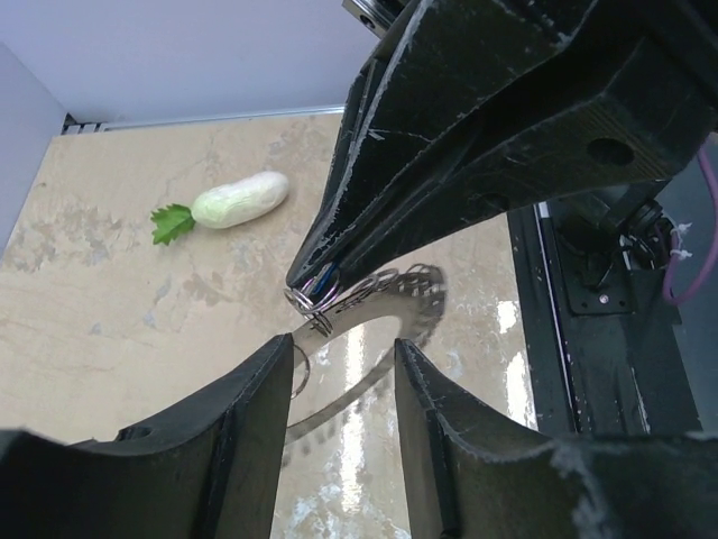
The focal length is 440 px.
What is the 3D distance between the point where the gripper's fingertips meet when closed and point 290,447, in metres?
0.358

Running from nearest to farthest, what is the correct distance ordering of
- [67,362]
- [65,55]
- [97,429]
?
1. [97,429]
2. [67,362]
3. [65,55]

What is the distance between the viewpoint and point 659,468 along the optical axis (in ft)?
0.106

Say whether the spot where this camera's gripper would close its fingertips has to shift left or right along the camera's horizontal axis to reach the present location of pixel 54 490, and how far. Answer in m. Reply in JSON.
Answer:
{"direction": "left", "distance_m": 0.019}

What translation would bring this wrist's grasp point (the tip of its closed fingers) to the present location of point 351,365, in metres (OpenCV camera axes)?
(-0.008, 0.078, 0.338)

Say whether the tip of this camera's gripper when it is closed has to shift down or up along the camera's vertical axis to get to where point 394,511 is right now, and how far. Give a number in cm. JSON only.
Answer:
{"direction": "down", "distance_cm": 20.8}

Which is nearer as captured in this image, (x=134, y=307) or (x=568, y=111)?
(x=568, y=111)

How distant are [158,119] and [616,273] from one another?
0.737 metres

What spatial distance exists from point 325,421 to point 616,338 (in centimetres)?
32.4

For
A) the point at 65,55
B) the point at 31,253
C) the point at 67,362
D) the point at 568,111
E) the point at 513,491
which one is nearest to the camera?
the point at 513,491

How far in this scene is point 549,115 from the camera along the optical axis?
0.261ft

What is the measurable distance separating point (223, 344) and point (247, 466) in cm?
45.8

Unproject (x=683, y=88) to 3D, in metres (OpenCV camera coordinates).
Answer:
(0.052, -0.030, 0.071)

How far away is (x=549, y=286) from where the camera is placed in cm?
50.8

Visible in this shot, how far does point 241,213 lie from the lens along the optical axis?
1.836 ft

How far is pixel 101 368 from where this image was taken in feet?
1.714

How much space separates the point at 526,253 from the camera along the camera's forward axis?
52.9cm

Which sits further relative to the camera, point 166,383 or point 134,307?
point 134,307

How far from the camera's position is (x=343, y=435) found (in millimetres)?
460

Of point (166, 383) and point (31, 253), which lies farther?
point (31, 253)

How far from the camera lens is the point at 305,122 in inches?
26.00

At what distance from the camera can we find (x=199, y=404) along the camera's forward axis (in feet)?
0.285

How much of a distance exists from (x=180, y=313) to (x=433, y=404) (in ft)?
1.698

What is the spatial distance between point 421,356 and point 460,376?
37.2cm

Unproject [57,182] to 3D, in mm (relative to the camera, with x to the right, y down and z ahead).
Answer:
(-474, -139, 664)

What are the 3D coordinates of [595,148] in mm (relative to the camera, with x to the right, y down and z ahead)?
(43, -23, 81)

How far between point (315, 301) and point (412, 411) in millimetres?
59
